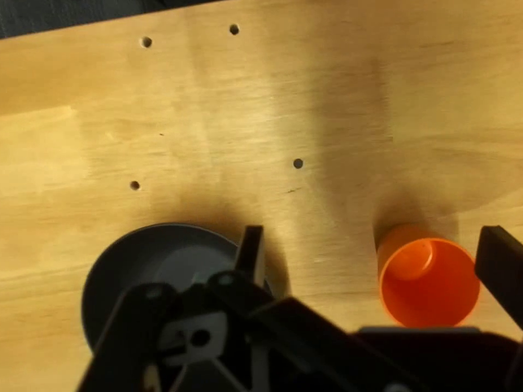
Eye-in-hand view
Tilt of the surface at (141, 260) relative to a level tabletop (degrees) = 61 degrees
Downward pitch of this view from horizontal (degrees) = 77 degrees
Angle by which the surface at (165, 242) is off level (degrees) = 59 degrees
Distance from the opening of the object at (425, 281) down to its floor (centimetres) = 6.9 centimetres
